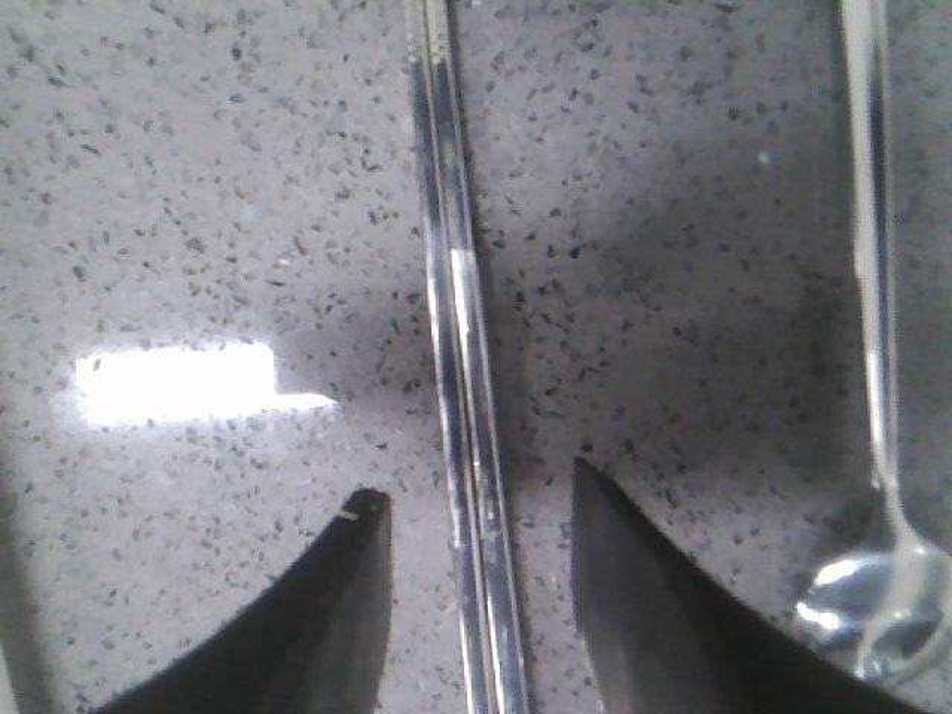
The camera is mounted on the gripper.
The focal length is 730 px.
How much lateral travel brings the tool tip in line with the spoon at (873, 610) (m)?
0.084 meters right
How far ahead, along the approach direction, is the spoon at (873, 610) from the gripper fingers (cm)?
~3.2 centimeters
